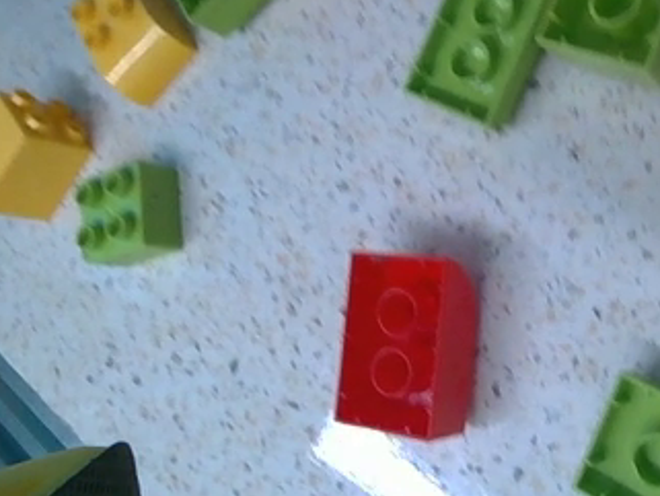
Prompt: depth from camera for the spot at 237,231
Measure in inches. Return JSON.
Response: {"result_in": 11.3}

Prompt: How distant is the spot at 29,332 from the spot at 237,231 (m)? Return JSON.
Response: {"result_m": 0.119}

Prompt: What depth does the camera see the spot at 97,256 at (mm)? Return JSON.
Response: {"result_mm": 303}

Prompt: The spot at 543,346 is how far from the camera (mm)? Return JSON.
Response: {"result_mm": 217}

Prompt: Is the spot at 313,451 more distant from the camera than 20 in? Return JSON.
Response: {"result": false}

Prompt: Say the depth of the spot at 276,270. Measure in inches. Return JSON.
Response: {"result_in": 10.8}

